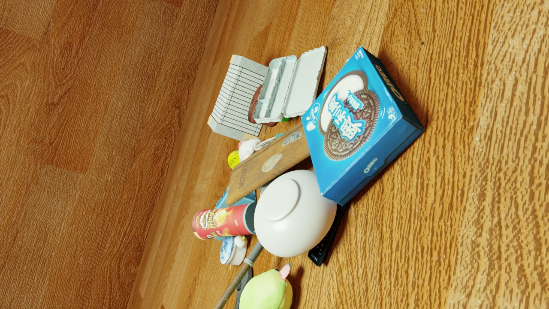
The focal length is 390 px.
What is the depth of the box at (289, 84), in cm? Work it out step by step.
Edge pixels: (324, 46), (256, 122)
True size across the line of sight ≈ 26.3 cm
Apparent size = √((324 − 256)² + (122 − 46)²) = 102 px
Depth = focal length × true size / apparent size = 390 × 26.3 / 102 = 100.6 cm
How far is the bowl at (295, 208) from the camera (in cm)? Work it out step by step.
Edge pixels: (295, 170), (295, 256)
True size across the line of sight ≈ 16.0 cm
Apparent size = 256 − 170 = 86 px
Depth = focal length × true size / apparent size = 390 × 16.0 / 86 = 72.6 cm
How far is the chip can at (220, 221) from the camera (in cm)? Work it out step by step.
Edge pixels: (192, 226), (253, 218)
True size across the line of sight ≈ 16.6 cm
Apparent size = √((253 − 192)² + (226 − 218)²) = 62 px
Depth = focal length × true size / apparent size = 390 × 16.6 / 62 = 104.4 cm
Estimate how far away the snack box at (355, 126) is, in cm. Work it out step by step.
Edge pixels: (319, 190), (410, 106)
True size across the line of sight ≈ 22.5 cm
Apparent size = √((410 − 319)² + (190 − 106)²) = 124 px
Depth = focal length × true size / apparent size = 390 × 22.5 / 124 = 70.8 cm
